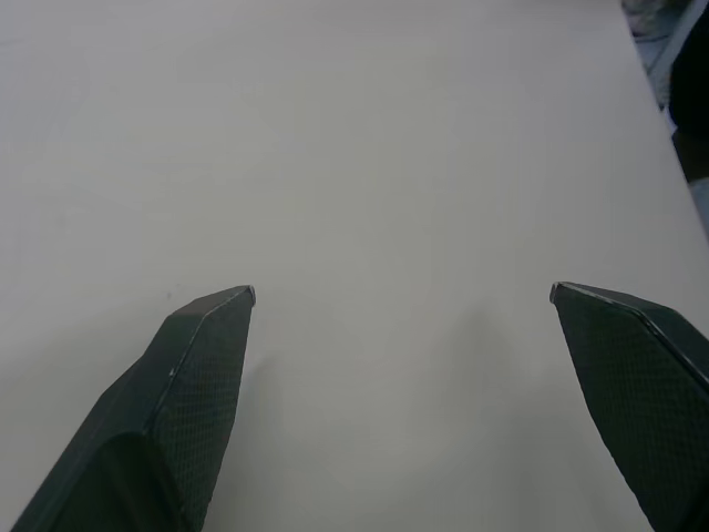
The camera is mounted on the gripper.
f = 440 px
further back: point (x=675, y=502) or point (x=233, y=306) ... point (x=233, y=306)
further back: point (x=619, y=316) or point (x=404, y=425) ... point (x=404, y=425)
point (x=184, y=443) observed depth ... 0.063 m
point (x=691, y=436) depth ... 0.060 m
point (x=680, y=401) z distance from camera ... 0.061 m
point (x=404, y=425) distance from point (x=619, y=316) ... 0.055 m
